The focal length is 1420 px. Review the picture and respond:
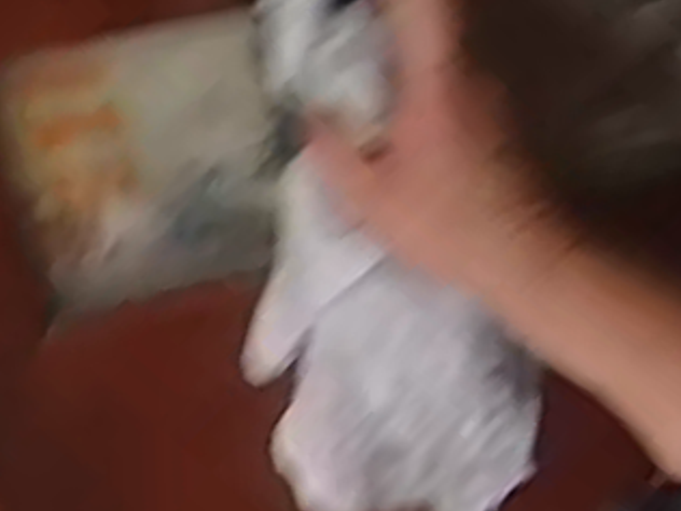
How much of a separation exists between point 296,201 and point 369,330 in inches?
2.51

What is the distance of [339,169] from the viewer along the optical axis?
537 millimetres

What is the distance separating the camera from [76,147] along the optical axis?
0.66 metres

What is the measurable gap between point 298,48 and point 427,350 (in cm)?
14.1

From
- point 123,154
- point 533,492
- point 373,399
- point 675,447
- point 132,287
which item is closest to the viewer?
point 675,447

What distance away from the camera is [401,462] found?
0.66 m

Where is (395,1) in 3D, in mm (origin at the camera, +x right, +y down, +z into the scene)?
(20, -91, 506)

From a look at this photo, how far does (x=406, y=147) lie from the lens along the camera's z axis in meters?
0.53

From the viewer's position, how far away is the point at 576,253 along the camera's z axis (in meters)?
0.51

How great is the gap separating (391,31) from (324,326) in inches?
5.34

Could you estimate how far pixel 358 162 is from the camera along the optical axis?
1.753ft

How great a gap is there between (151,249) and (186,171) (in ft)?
0.28

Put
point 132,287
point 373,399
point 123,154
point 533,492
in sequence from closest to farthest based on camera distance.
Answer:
point 373,399 < point 123,154 < point 132,287 < point 533,492

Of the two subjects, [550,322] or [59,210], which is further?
[59,210]

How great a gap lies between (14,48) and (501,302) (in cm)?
21.5

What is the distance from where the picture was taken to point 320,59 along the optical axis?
1.724 ft

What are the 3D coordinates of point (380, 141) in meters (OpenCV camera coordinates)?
(0.015, -0.043, 0.531)

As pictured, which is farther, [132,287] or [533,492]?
[533,492]

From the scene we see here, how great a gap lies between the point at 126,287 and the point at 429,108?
1.033ft

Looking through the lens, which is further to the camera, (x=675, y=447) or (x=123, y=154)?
(x=123, y=154)

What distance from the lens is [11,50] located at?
0.56m

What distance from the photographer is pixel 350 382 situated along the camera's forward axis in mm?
603

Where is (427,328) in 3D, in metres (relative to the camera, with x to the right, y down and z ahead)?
(0.035, 0.029, 0.571)
